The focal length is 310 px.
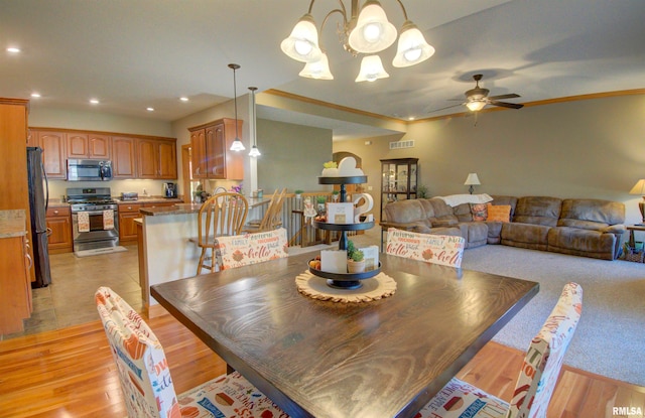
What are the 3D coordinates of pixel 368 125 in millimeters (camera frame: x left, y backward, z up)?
(-1069, -7305, 1950)

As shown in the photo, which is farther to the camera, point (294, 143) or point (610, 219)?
point (294, 143)

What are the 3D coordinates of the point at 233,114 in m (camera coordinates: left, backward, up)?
(1.41, -4.96, 1.50)

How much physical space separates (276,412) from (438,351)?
22.8 inches

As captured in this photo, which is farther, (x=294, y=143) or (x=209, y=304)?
(x=294, y=143)

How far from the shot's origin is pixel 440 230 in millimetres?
5359

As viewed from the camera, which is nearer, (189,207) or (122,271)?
(189,207)

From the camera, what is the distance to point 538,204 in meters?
6.11

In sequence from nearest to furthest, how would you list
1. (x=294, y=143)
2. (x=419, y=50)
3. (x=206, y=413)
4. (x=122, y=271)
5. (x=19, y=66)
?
(x=206, y=413), (x=419, y=50), (x=19, y=66), (x=122, y=271), (x=294, y=143)

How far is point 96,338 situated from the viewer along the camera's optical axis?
2.48m

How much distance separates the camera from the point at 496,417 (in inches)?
39.9

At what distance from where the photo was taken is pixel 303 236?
5.95 metres

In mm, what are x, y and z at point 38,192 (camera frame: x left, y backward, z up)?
(3178, -3510, 181)

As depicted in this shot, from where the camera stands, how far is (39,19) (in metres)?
2.54

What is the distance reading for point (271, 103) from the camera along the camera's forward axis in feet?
17.4

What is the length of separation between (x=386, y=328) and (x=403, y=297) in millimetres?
287

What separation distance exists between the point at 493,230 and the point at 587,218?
1.49 metres

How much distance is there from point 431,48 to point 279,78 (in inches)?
111

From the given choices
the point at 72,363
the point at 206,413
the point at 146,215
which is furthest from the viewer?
the point at 146,215

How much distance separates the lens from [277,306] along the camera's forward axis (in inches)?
46.2

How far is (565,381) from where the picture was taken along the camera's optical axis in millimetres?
1945

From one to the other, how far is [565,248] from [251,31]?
5.75 metres

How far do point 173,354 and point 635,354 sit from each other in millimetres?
3366
